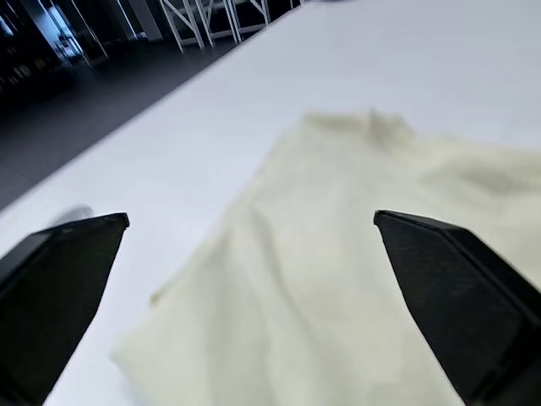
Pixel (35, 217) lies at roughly 35.2 centimeters from the camera.
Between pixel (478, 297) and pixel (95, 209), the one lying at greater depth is pixel (95, 209).
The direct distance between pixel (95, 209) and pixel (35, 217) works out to 10.5 centimeters.
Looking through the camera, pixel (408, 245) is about 8.0 centimeters away.
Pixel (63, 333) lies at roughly 6.7 centimeters from the camera.
